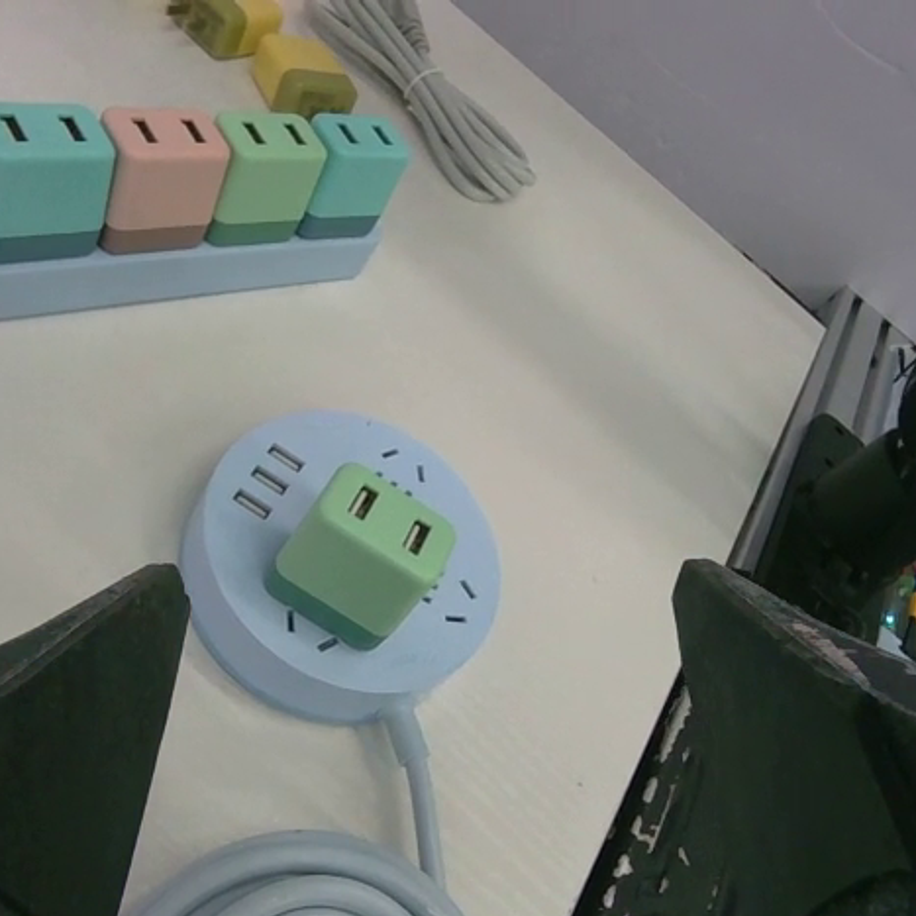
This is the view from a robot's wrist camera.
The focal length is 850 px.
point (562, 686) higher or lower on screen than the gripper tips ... lower
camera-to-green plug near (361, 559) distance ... 232 mm
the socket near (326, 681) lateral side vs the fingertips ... left
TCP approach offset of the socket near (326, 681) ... 33 mm
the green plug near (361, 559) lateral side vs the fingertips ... left
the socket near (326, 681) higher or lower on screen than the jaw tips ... lower
